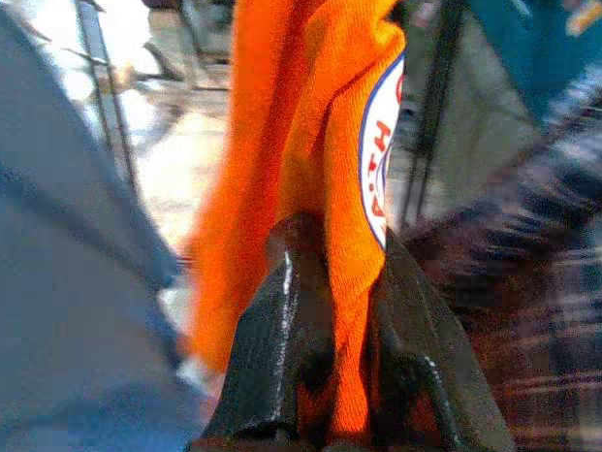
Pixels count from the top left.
The point at x=240, y=359 has a depth from the camera of 2.3 inches.
Measured point to point, the point at x=425, y=311 and the point at x=259, y=381 are 1.1 inches apart.
From the lens, the point at x=271, y=363 is about 2.2 inches away.
From the viewpoint of this photo, the point at x=425, y=311 is 2.4 inches away.
